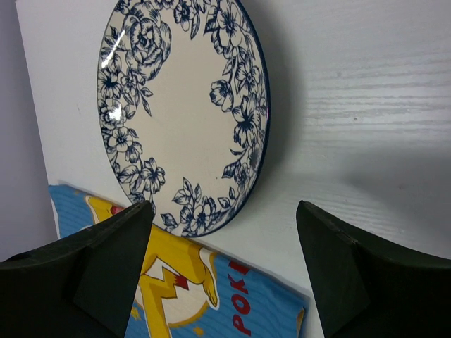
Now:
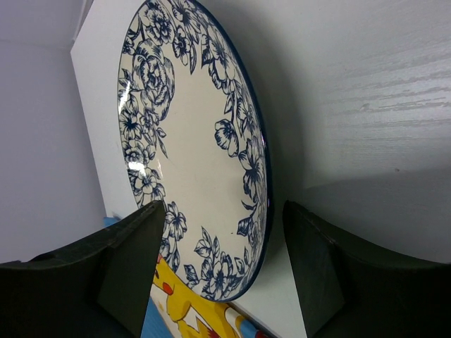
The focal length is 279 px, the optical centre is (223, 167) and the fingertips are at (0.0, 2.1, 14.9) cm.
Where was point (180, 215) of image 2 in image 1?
[158, 169]
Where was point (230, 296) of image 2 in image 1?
[215, 227]
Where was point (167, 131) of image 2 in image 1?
[154, 90]
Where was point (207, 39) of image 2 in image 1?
[216, 10]
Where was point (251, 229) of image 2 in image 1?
[238, 170]
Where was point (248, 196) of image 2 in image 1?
[237, 144]
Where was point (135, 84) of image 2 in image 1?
[122, 43]
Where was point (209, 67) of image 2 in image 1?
[212, 35]
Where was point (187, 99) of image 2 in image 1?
[183, 62]
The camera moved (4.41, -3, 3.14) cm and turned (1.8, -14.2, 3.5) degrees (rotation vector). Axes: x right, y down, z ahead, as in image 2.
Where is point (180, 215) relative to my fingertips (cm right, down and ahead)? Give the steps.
In image 1: (158, 169)
Lens distortion: small
Corrected for the turn = (158, 169) rotated by (-1.8, 14.2, -3.5) degrees = (229, 179)
Parallax in x = 229 − 180 = 49 px
Pixels from centre = 229 − 223 = 6 px
Depth = (focal length × move right − pixels from centre × move ahead) / parallax = (279 × 4.41 − 6 × 3.14) / 49 = (1230.39 − 18.84) / 49 = 1211.55 / 49 = 24.7 cm
Right of the camera = (x − centre x) × depth / focal length = (180 − 223) × 24.7 / 279 = -3.8 cm
Down from the camera = (y − centre y) × depth / focal length = (215 − 167) × 24.7 / 279 = 4.2 cm
From the fingertips = (right, down, depth) − fingertips = (-3.8, 4.2, 24.7) − (0.0, 2.1, 14.9) = (-3.8, 2.1, 9.8) cm
Between the fingers? no
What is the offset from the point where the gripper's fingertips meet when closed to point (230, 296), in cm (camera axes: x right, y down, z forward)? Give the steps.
In image 1: (215, 227)
Lens distortion: small
Corrected for the turn = (215, 227) rotated by (-1.8, 14.2, -3.5) degrees = (289, 236)
Parallax in y = 236 − 296 = -60 px
Pixels from centre = 236 − 167 = 69 px
Depth = (focal length × move down − pixels from centre × move ahead) / parallax = (279 × (-3) − 69 × 3.14) / (-60) = (-837 − 216.66) / (-60) = -1053.66 / (-60) = 17.6 cm
Right of the camera = (x − centre x) × depth / focal length = (230 − 223) × 17.6 / 279 = 0.4 cm
Down from the camera = (y − centre y) × depth / focal length = (296 − 167) × 17.6 / 279 = 8.1 cm
From the fingertips = (right, down, depth) − fingertips = (0.4, 8.1, 17.6) − (0.0, 2.1, 14.9) = (0.4, 6.0, 2.7) cm
Between the fingers? no
